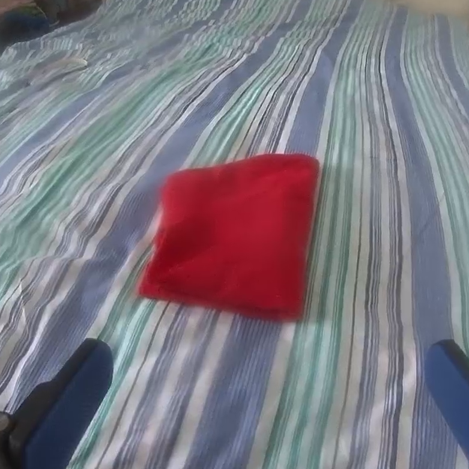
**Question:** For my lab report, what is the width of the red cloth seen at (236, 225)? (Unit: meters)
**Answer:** Looks like 0.175 meters.

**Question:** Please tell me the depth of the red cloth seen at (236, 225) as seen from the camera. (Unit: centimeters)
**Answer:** I'd estimate 43.1 centimeters.

